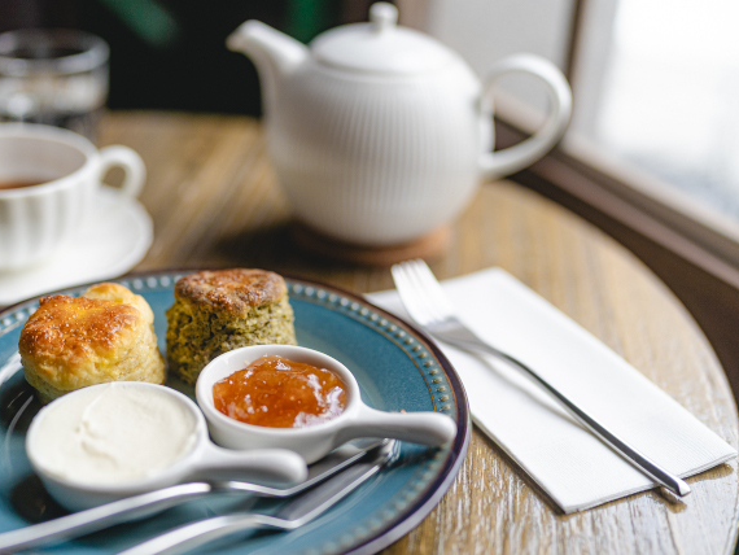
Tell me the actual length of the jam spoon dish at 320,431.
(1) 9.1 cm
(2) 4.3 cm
(1) 9.1 cm
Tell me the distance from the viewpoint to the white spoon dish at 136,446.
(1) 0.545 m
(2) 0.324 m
(2) 0.324 m
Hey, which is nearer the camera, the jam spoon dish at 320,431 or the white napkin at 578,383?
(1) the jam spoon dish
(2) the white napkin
(1) the jam spoon dish
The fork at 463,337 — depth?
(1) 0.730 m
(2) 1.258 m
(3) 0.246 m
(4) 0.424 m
(4) 0.424 m
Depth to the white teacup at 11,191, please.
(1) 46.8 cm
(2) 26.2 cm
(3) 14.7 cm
(1) 46.8 cm
